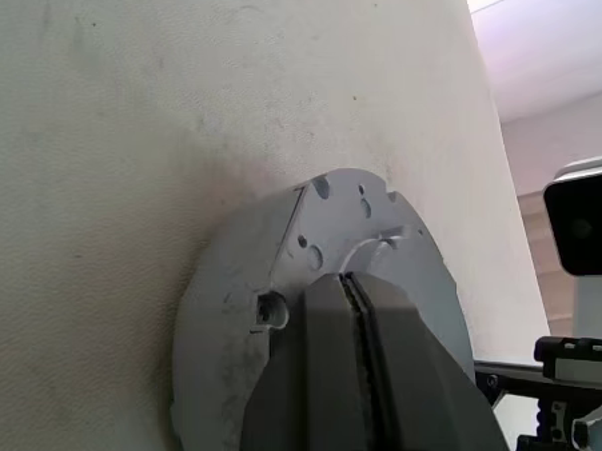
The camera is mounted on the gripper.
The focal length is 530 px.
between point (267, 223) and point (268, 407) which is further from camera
Point (267, 223)

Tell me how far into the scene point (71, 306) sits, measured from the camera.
97 mm

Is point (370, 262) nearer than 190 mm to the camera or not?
Yes

